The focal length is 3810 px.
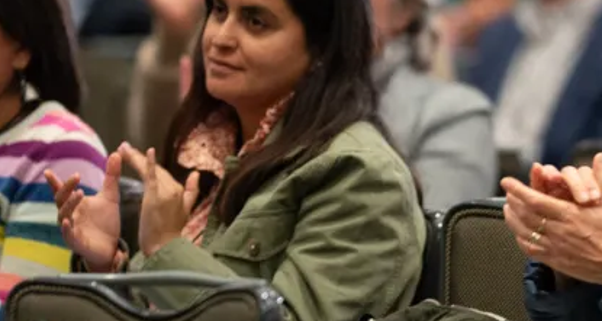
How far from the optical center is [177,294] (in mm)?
5836

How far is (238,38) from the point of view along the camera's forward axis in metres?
6.72

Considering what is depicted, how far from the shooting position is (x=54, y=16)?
7.40m

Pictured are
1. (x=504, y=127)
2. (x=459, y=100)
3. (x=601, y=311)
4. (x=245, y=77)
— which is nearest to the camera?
(x=601, y=311)

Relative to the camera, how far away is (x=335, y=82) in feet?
22.1

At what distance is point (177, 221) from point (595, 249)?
4.58 ft

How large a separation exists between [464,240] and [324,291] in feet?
1.29

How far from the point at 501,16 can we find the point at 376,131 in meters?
6.72

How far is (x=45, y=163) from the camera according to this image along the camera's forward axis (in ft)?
23.2

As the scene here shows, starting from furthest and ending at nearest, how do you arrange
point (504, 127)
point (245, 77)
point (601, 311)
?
point (504, 127), point (245, 77), point (601, 311)

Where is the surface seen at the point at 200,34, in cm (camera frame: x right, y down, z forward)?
(-19, -24, 714)

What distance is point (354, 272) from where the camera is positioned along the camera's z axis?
6261 millimetres

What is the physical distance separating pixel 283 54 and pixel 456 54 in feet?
23.2

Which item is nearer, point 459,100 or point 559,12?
point 459,100

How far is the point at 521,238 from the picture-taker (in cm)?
525

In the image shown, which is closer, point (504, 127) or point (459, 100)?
point (459, 100)

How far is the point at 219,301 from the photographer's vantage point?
526 centimetres

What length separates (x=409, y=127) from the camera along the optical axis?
8455 mm

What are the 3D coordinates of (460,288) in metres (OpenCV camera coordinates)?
(0.27, 0.22, 6.51)

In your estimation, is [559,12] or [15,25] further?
[559,12]

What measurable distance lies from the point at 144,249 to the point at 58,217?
0.26m

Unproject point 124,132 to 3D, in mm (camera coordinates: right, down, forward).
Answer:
(-508, -79, 10965)

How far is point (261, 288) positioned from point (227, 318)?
0.22 feet
